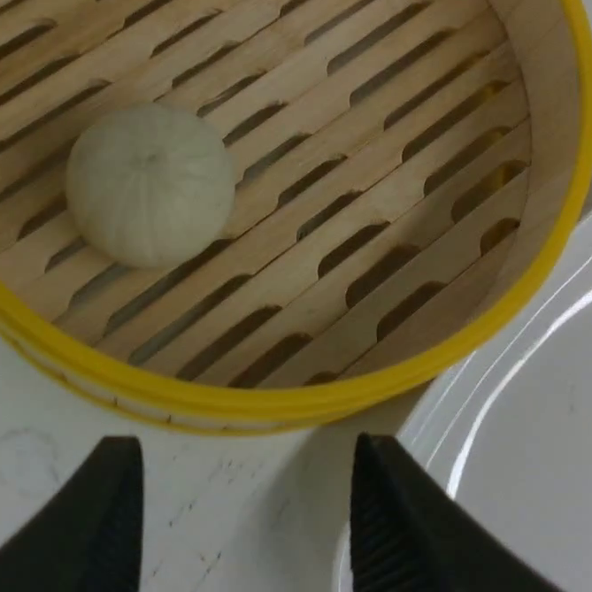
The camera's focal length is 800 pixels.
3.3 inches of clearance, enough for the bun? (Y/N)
Y

